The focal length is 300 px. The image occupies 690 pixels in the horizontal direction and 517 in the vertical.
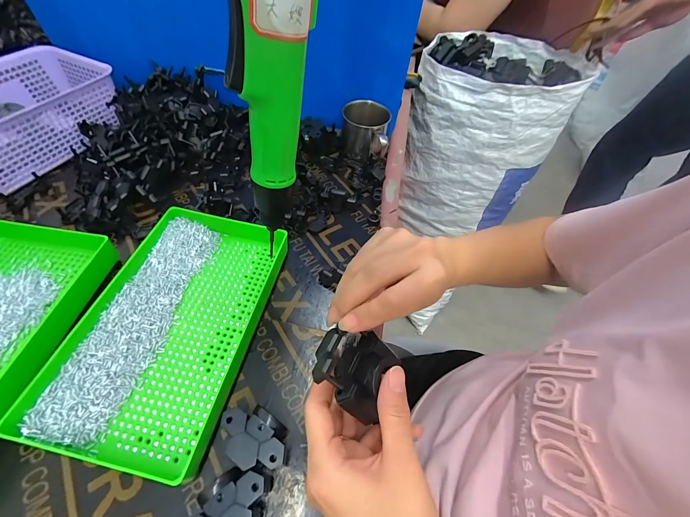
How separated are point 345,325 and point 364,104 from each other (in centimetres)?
39.5

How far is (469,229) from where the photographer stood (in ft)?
2.714

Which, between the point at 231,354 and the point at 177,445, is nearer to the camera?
the point at 177,445

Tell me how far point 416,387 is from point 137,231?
411 millimetres

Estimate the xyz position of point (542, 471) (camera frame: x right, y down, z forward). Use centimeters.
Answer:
(13.9, 15.1, 21.8)

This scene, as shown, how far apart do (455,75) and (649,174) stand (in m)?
0.809

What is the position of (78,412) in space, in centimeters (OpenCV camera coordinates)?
(-21.8, 12.6, 24.7)

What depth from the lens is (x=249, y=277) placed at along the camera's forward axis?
34.6cm

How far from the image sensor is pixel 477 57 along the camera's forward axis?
0.688m

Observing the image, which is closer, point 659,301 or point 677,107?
point 659,301

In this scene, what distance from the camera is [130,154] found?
0.402 m

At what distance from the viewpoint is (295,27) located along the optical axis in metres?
0.152

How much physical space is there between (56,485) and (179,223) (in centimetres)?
25.4

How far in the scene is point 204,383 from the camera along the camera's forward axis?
0.910ft

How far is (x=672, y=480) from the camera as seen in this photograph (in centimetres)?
15.5

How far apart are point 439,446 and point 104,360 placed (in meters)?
0.324

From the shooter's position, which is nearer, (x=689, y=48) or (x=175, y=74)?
(x=175, y=74)

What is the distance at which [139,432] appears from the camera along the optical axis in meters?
0.252

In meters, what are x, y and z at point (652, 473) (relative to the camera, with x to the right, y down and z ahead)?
(0.160, 0.112, 0.161)

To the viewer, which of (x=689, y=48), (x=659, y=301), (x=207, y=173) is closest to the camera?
(x=659, y=301)

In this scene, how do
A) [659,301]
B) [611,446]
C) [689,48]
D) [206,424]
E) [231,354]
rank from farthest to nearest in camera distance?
[689,48]
[231,354]
[206,424]
[659,301]
[611,446]

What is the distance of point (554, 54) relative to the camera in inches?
27.54

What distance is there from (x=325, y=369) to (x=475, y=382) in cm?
23.3
